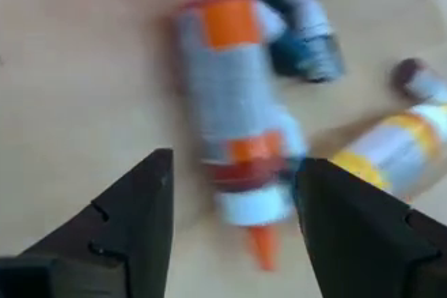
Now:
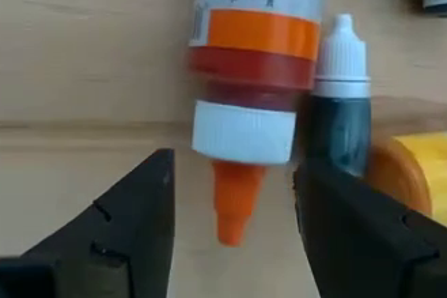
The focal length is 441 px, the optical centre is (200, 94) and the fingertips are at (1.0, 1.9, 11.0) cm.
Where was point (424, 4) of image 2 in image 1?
[309, 78]
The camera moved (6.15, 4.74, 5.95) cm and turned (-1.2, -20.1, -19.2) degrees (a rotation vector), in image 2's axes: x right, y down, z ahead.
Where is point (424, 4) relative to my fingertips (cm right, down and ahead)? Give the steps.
Match in image 1: (309, 78)
Lens distortion: small
Without the rotation = (309, 78) rotated by (1.2, 20.1, 19.2) degrees = (495, 137)
Disparity in y = 137 - 4 = 133 px
Pixels from centre = 137 - 94 = 43 px
Depth = (focal length * move down - pixels from centre * move ahead) / disparity = (441 * 4.74 - 43 * 5.95) / 133 = (2090.34 - 255.85) / 133 = 1834.49 / 133 = 13.8 cm
Right of the camera = (x - centre x) * depth / focal length = (424 - 200) * 13.8 / 441 = 7.0 cm
Down from the camera = (y - centre y) * depth / focal length = (4 - 94) * 13.8 / 441 = -2.8 cm
From the fingertips = (right, down, depth) - fingertips = (7.0, -2.8, 13.8) - (1.0, 1.9, 11.0) = (6.0, -4.7, 2.8) cm
Between the fingers? no
